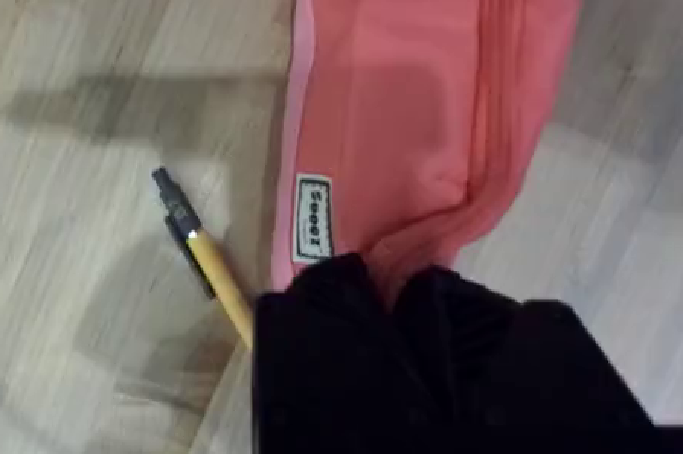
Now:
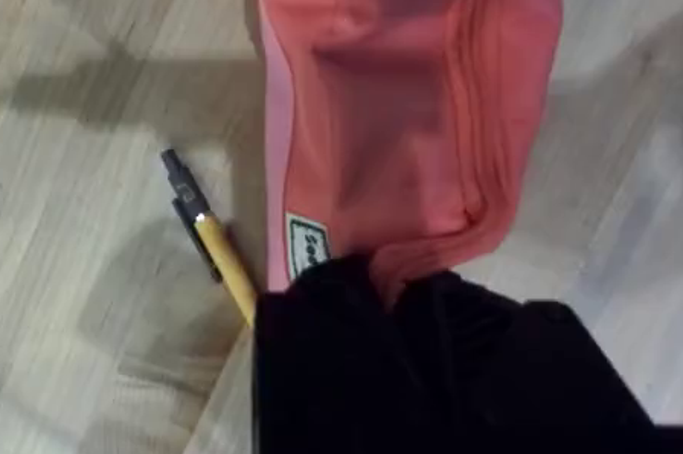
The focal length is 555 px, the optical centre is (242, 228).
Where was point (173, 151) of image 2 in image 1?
[163, 170]
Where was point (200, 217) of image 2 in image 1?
[192, 233]
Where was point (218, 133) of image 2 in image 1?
[209, 150]
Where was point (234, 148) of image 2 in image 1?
[224, 166]
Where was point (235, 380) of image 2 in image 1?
[232, 393]
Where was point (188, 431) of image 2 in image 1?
[185, 447]
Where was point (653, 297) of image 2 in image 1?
[642, 303]
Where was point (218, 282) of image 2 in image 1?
[212, 298]
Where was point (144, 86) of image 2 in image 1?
[134, 106]
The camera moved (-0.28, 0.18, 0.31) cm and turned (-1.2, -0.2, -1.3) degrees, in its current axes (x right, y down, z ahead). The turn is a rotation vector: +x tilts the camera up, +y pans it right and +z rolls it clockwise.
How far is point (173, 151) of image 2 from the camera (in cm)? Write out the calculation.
Match in image 1: (163, 170)
Lens distortion: small
With the camera's turn undone = (163, 170) rotated by (1.2, 0.2, 1.3) degrees = (166, 156)
Shift in x = 166 − 173 = -7 px, too small to triangulate
Estimated depth ≈ 24.9 cm
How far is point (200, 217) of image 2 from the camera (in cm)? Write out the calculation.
Match in image 1: (192, 233)
Lens distortion: small
With the camera's turn undone = (192, 233) rotated by (1.2, 0.2, 1.3) degrees = (194, 220)
Shift in x = 194 − 200 = -6 px, too small to triangulate
Estimated depth ≈ 24.7 cm
